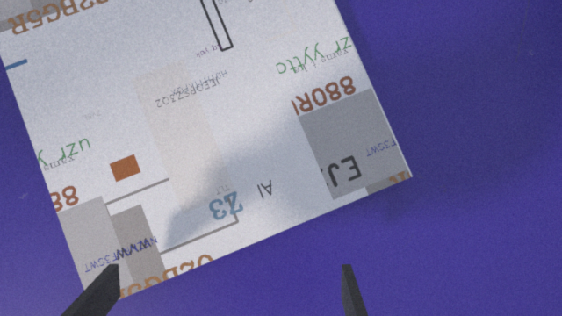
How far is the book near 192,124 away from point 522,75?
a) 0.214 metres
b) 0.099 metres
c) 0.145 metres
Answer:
c
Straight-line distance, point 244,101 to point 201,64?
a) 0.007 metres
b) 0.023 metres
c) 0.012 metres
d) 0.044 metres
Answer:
b
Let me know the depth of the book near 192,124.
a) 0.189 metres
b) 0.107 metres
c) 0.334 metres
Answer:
a
